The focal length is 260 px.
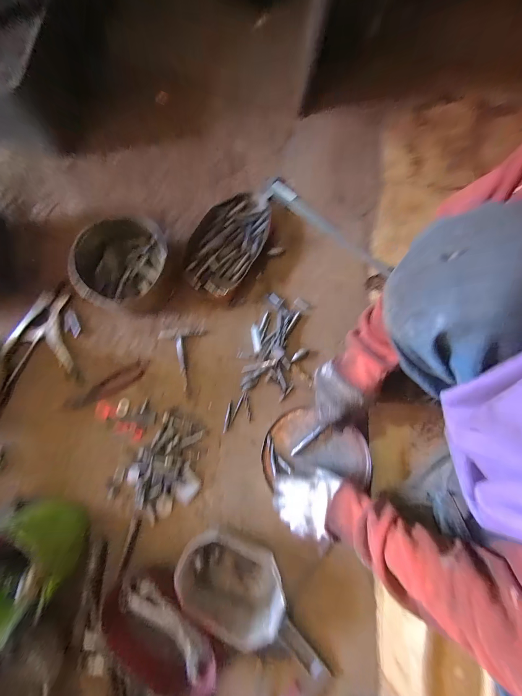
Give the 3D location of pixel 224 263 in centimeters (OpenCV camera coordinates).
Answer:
(-8.3, -19.3, 58.1)

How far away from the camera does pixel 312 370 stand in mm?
537

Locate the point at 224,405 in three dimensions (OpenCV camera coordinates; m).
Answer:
(-0.079, 0.124, 0.545)

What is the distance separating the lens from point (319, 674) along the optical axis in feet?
1.401

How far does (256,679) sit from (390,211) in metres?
0.962

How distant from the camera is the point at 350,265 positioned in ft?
1.946

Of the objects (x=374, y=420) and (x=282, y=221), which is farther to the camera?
(x=282, y=221)

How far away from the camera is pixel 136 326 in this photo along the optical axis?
563mm

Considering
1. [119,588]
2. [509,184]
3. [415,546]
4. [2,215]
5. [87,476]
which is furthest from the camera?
[2,215]

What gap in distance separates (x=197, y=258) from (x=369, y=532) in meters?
0.586

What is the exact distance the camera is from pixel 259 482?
51.3 cm

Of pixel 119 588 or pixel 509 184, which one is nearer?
pixel 509 184

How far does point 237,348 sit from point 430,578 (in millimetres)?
446

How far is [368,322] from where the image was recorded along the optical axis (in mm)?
416

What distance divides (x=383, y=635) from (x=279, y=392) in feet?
1.406

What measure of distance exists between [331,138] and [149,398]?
2.523 ft

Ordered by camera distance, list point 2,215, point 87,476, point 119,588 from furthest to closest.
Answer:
point 2,215
point 87,476
point 119,588

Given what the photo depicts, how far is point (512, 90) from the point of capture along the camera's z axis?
68.6 centimetres

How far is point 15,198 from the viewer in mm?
587

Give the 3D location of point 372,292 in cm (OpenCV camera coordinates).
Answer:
(24.9, -12.5, 57.1)

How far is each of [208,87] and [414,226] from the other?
0.668 meters

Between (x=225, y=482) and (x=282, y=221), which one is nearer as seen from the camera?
(x=225, y=482)

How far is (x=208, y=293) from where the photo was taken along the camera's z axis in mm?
571
